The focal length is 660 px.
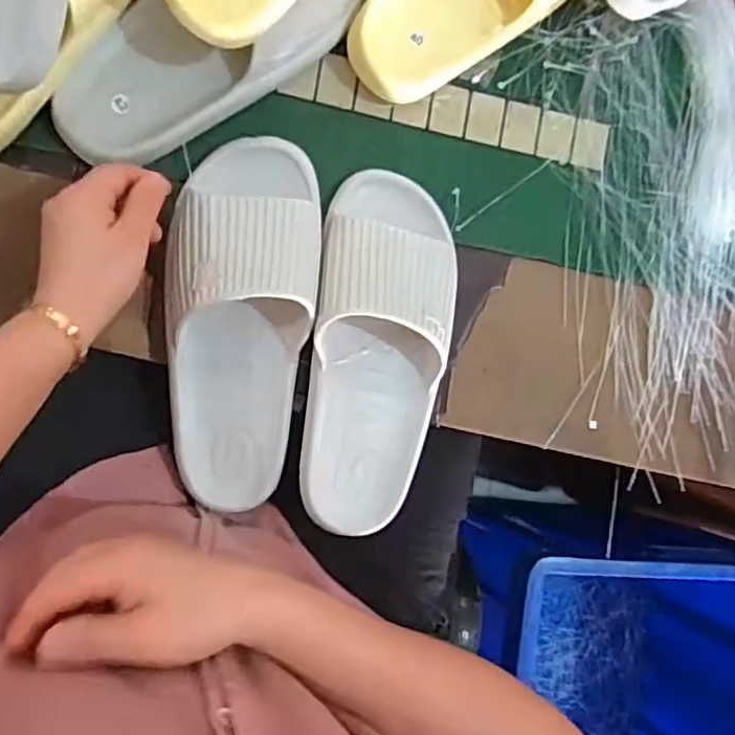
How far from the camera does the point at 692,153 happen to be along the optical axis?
58.1 centimetres

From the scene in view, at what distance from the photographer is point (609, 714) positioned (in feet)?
3.765

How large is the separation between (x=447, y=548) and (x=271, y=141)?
358 millimetres

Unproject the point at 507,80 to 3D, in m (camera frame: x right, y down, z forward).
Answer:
(0.108, -0.224, 0.549)

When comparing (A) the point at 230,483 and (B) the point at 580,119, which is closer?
(A) the point at 230,483

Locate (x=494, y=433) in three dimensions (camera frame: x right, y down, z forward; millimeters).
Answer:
(107, 60, 563)

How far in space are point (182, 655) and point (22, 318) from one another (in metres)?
0.215

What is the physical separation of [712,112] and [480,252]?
229mm

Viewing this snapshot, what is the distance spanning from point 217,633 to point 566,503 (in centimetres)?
82.6

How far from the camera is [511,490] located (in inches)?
43.55

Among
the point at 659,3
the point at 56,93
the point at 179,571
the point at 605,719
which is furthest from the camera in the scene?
the point at 605,719

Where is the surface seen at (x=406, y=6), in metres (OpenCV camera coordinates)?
(0.027, -0.267, 0.520)

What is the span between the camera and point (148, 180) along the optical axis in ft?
1.445

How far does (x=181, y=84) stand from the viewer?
49.4 centimetres

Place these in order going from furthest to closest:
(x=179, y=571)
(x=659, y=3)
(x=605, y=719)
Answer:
(x=605, y=719) → (x=659, y=3) → (x=179, y=571)

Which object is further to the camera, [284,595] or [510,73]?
[510,73]

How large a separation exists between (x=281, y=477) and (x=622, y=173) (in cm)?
37.8

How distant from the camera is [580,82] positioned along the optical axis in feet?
1.844

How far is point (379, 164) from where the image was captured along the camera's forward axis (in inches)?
21.16

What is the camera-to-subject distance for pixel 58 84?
0.452m

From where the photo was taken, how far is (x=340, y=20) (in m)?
0.514

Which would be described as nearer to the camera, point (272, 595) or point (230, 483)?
point (272, 595)

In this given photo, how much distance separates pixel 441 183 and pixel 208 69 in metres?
0.195
